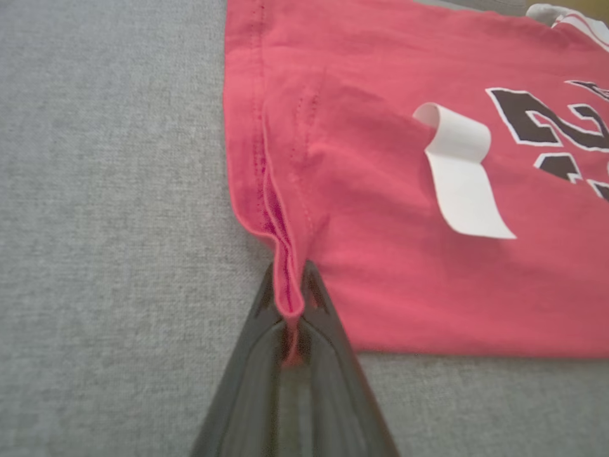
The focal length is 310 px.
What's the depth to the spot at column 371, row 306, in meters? That's 0.099 m.
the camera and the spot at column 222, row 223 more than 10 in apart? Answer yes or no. no
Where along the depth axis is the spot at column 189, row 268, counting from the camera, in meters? That's 0.094 m.
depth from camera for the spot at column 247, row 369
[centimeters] About 6.3 cm from the camera.
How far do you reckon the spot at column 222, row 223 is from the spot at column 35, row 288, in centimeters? approx 5.6 cm
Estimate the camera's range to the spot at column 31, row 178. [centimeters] Depth: 9.7 cm.
